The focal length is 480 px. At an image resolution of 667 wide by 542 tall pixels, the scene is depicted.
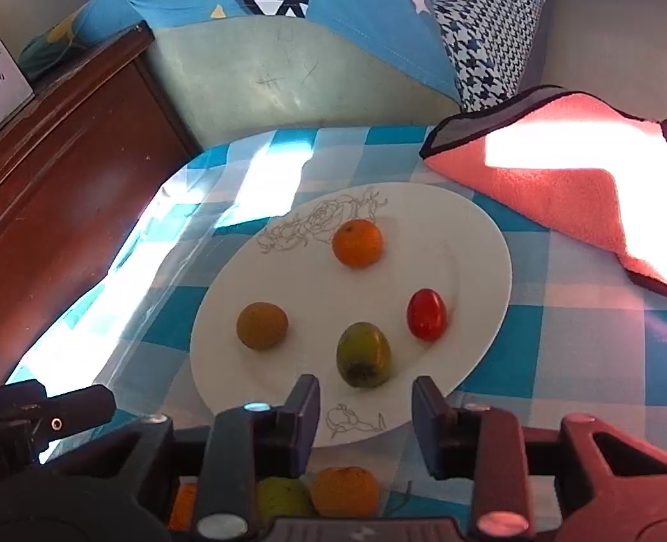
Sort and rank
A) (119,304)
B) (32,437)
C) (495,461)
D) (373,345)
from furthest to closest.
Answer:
(119,304)
(373,345)
(32,437)
(495,461)

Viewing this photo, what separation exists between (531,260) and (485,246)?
30 millimetres

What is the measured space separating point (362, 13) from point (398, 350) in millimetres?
277

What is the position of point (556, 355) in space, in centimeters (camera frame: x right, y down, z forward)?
(11.2, 4.3, 21.9)

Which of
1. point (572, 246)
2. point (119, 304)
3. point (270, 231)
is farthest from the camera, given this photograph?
point (119, 304)

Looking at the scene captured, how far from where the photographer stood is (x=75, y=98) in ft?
1.28

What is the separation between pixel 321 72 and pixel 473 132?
0.16 metres

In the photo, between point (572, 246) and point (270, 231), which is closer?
point (572, 246)

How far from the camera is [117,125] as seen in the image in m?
0.45

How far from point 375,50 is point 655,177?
0.818 feet

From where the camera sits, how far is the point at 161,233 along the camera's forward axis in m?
0.46

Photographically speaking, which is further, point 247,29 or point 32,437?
point 247,29

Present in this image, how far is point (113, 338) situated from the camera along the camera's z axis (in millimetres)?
369

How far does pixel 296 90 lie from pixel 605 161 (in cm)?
30.0

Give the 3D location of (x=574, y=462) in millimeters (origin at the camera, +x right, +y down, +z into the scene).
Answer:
(41, 33, 70)

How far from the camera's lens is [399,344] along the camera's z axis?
25.3cm

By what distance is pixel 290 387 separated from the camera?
0.26m

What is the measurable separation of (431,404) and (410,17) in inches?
13.64

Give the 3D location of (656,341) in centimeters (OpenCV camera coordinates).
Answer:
(16.3, 3.6, 19.9)

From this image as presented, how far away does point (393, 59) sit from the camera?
0.38m

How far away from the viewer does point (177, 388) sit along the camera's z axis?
30.0 centimetres

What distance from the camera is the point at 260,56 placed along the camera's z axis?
0.43 metres

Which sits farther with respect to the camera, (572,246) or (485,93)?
(485,93)
